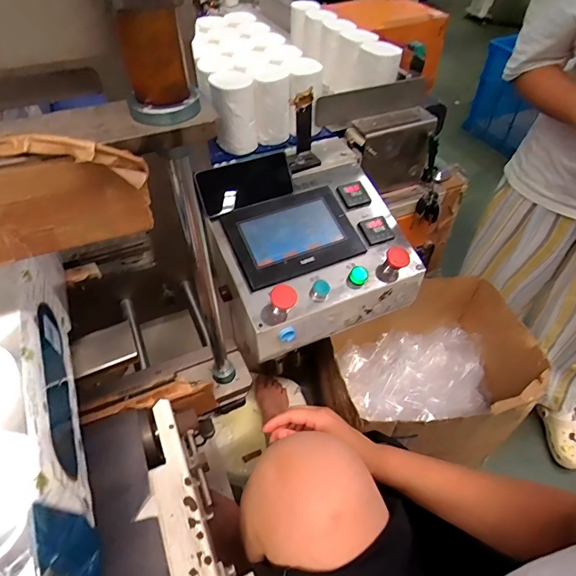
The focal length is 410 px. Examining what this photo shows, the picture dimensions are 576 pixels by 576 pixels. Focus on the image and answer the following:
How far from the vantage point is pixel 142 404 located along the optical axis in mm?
520

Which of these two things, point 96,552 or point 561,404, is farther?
point 561,404

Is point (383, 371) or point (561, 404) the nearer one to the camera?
point (383, 371)

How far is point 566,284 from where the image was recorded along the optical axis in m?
1.14

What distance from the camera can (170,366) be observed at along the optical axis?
64.5 cm

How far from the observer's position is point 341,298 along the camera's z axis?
643mm

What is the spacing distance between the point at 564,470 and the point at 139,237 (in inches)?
55.49

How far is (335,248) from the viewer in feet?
2.20

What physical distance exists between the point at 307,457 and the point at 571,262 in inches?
40.98

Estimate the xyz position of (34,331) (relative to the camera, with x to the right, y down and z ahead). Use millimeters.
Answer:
(-239, 41, 383)

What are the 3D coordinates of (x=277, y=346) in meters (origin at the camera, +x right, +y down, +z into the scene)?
(-0.016, 0.091, 0.636)

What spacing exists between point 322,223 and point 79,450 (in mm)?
478

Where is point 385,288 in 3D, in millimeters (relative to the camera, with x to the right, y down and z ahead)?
(161, 1, 667)

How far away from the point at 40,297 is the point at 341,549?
37.9 cm

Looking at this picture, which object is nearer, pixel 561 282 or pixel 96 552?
pixel 96 552

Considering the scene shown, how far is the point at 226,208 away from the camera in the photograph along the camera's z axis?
675 millimetres

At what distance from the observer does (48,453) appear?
315 millimetres

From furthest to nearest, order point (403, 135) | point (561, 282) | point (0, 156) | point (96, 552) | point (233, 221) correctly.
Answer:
point (561, 282), point (403, 135), point (233, 221), point (96, 552), point (0, 156)

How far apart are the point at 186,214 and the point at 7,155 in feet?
0.50

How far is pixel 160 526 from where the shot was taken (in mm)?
379

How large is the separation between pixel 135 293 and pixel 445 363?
892 millimetres

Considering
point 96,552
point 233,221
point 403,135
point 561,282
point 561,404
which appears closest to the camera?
point 96,552

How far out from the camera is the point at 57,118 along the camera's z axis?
304 mm
